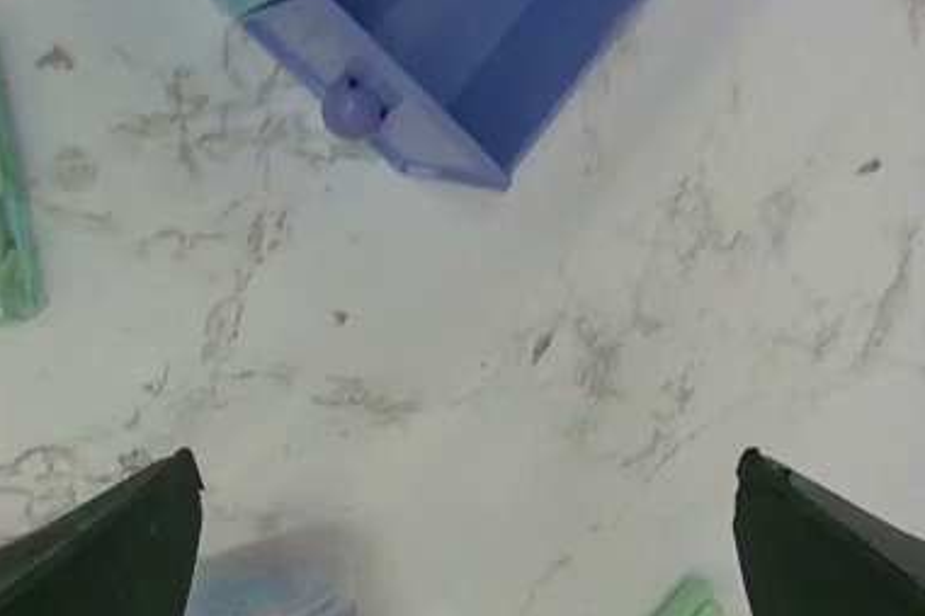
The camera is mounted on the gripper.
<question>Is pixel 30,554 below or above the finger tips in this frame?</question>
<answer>below</answer>
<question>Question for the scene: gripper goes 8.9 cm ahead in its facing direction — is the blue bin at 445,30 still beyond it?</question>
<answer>yes</answer>
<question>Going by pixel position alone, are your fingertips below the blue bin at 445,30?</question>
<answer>yes</answer>
